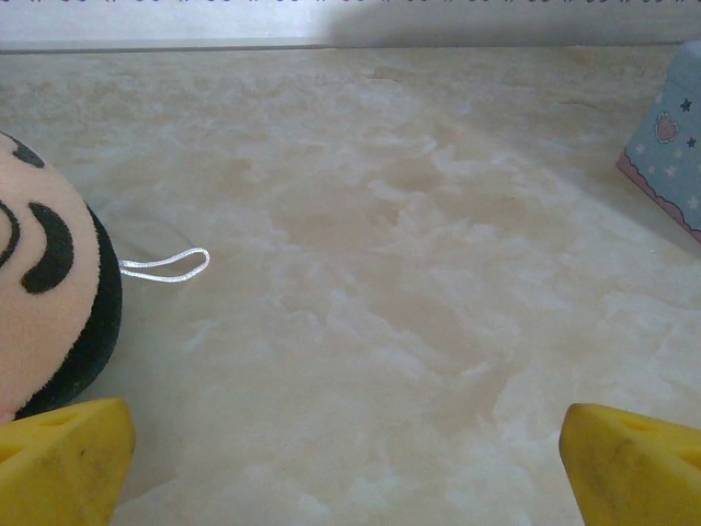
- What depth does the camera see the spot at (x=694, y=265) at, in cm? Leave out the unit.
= 22.4
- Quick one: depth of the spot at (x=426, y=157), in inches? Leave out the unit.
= 11.1
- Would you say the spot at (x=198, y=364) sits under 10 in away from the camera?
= yes
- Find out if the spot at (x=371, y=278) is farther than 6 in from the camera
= yes
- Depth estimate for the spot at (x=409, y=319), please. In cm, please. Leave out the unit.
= 19.5
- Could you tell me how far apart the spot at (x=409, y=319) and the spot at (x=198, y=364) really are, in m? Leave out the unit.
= 0.092
